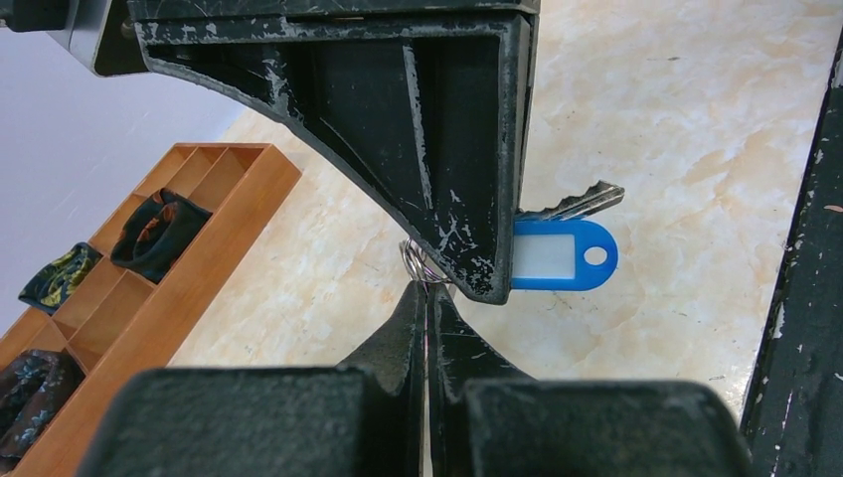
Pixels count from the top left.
the wooden tray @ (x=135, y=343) distance (gripper tips): 34.0cm
